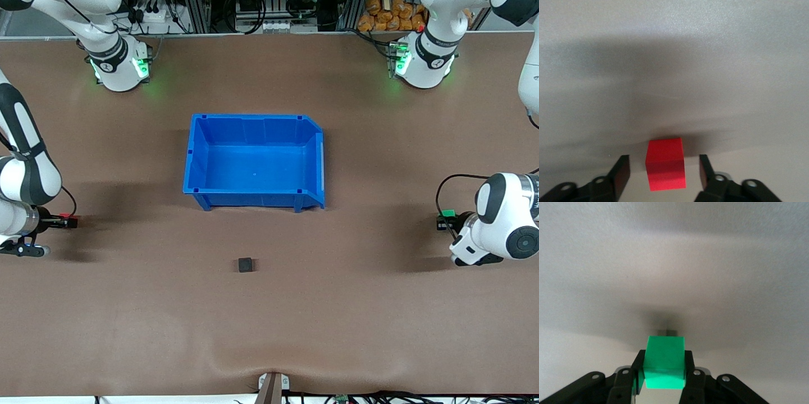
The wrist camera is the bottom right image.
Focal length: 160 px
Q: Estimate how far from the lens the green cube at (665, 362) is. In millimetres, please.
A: From where the picture was taken, the green cube at (665, 362) is about 135 mm away.
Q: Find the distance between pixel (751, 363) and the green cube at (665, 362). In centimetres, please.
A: The Euclidean distance from pixel (751, 363) to the green cube at (665, 362) measures 10.9 cm.
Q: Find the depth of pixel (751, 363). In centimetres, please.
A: From the viewpoint of this photo, pixel (751, 363) is 18.4 cm away.
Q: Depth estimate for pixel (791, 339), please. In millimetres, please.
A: Measured from the camera, pixel (791, 339) is 158 mm away.
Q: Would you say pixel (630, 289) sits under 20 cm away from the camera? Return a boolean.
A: true
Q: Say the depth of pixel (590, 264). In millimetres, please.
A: The camera sees pixel (590, 264) at a depth of 131 mm.
